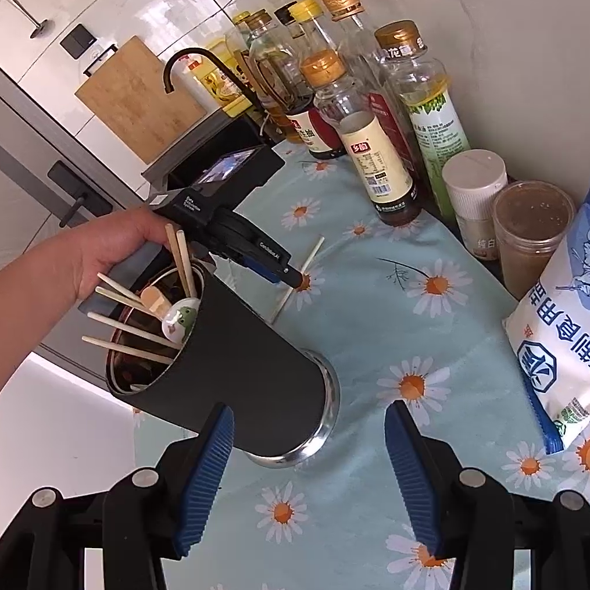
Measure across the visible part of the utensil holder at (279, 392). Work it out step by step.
Real span ≈ 9.3 cm
Opposite edges: (187, 428), (268, 325)
Span in pixels = √((268 − 187)² + (428 − 325)²) = 131 px
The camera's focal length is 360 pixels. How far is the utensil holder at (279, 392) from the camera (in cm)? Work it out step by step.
Distance = focal length × real span ÷ span in pixels = 360 × 9.3 ÷ 131 = 25.6 cm
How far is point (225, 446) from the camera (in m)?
0.113
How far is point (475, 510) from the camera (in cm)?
6.7
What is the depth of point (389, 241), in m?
0.367
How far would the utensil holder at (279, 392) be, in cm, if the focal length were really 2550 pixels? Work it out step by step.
Distance = focal length × real span ÷ span in pixels = 2550 × 9.3 ÷ 131 = 181.0 cm
